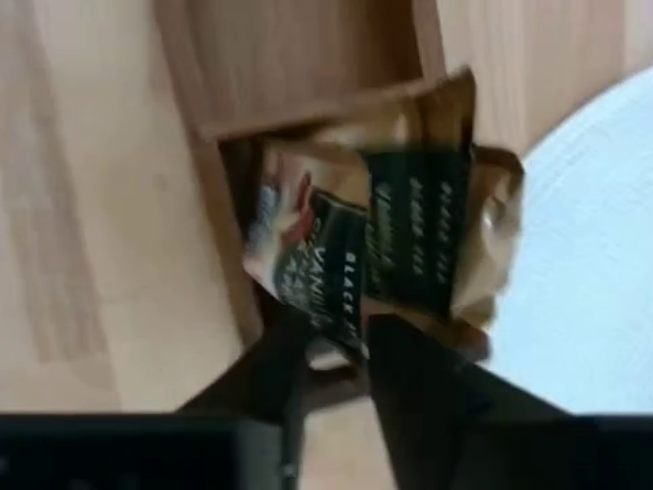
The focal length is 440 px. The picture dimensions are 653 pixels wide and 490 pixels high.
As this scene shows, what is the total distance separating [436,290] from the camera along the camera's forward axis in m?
0.102

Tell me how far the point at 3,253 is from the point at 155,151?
0.070 meters

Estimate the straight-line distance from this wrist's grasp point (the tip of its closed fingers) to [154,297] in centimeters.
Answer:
9.9

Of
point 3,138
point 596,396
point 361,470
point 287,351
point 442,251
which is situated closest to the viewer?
point 287,351

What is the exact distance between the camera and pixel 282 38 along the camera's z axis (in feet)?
0.550

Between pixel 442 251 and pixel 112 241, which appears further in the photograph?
pixel 112 241

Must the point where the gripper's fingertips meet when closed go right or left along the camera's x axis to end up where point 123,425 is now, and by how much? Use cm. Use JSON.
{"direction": "left", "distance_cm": 1.8}

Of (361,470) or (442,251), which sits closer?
(442,251)

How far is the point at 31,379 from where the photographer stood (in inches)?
6.72

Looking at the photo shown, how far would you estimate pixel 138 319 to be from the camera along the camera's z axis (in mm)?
176

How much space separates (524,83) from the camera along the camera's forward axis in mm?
197

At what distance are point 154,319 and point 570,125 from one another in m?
0.202

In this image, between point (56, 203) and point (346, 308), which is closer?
point (346, 308)

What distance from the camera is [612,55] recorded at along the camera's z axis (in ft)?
0.674

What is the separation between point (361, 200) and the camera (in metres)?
0.100

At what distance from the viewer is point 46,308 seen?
167 mm

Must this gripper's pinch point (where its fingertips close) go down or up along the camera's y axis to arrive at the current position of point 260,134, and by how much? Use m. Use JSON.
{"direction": "up", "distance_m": 0.061}

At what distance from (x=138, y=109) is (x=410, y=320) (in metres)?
0.127

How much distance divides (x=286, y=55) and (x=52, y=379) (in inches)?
6.38

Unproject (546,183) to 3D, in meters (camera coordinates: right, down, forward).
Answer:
(0.100, -0.028, 0.209)

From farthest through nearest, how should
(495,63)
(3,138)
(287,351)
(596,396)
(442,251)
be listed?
1. (596,396)
2. (495,63)
3. (3,138)
4. (442,251)
5. (287,351)

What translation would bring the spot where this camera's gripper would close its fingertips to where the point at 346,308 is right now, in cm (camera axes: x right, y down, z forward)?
(0.2, -0.4, -0.7)

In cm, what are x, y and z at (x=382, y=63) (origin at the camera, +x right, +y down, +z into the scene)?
(2.2, -7.3, 17.9)

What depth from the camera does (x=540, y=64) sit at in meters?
0.197

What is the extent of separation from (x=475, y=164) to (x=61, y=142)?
14.5 centimetres

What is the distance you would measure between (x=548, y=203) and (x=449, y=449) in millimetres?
178

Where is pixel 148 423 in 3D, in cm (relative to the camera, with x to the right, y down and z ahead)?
(-1.4, 1.4, 3.4)
